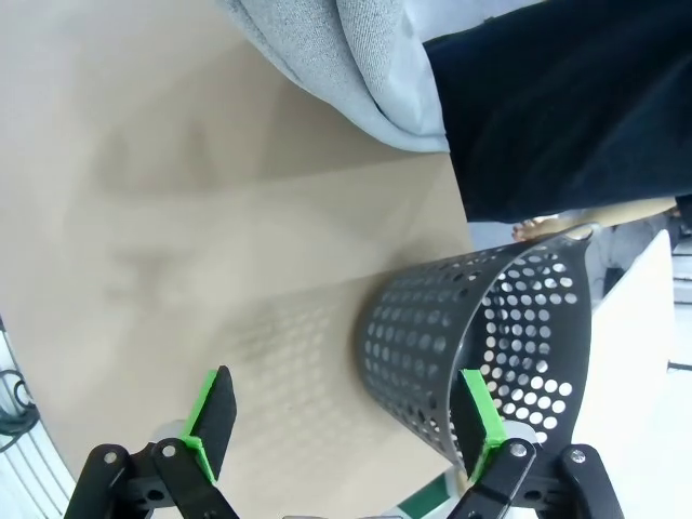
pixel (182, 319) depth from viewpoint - 36.9 cm
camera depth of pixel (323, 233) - 44.6 cm
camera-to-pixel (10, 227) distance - 27.7 cm
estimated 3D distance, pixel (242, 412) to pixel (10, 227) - 31.5 cm
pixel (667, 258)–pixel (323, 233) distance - 152.7 cm
